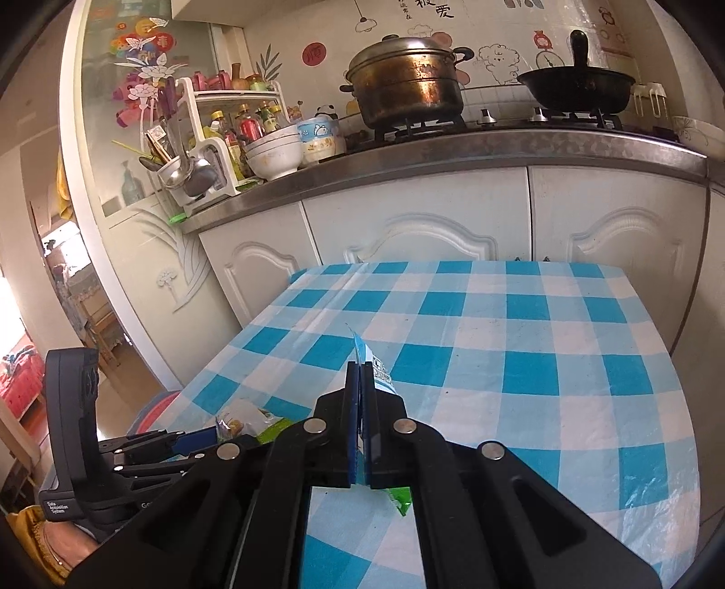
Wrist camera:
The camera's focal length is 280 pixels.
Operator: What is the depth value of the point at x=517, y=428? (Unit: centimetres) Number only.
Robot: 18.2
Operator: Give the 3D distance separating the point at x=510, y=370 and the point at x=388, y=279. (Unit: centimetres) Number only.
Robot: 25.9
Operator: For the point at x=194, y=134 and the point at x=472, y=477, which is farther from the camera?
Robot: point at x=194, y=134
